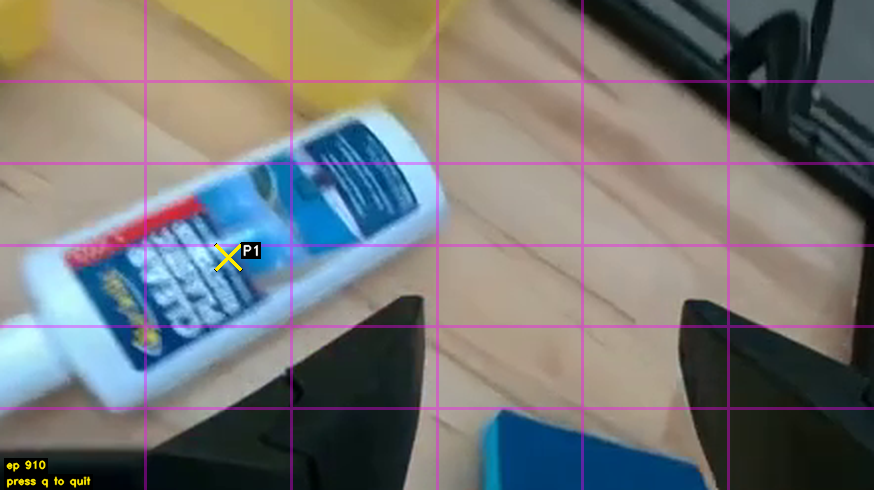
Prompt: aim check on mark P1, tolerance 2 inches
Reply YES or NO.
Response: NO.

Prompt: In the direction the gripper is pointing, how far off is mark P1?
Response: 4.6 inches.

